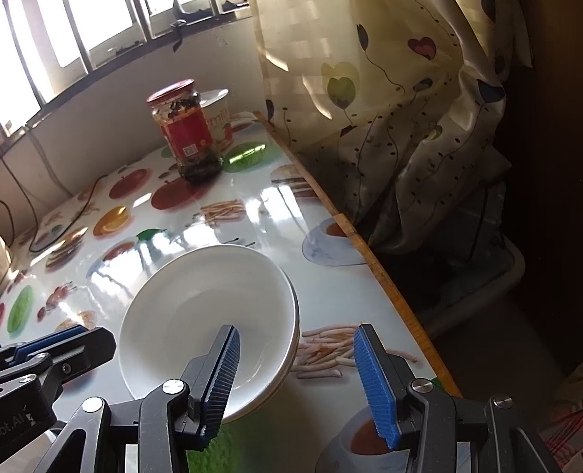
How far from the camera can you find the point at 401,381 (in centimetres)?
7.5

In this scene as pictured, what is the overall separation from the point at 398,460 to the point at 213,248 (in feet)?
0.56

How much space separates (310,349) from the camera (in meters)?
0.18

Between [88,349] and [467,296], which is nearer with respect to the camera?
[88,349]

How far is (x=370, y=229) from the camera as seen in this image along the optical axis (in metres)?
0.48

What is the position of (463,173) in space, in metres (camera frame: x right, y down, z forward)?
(0.259, -0.100, 0.367)

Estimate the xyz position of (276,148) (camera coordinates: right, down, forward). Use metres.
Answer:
(-0.021, -0.125, 0.389)

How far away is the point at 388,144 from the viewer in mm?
408

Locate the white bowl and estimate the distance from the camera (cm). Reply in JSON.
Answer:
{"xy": [207, 313], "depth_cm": 16.2}

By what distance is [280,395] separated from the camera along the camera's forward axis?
15.8 centimetres

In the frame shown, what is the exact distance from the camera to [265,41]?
15.61 inches

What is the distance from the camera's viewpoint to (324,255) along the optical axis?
0.23 m

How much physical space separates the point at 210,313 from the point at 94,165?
562 mm

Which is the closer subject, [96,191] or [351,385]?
[351,385]

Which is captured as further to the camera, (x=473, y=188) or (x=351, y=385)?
(x=473, y=188)

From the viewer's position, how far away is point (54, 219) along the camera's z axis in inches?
17.82

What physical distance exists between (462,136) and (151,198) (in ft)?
1.50

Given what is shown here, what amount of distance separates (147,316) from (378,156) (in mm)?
383
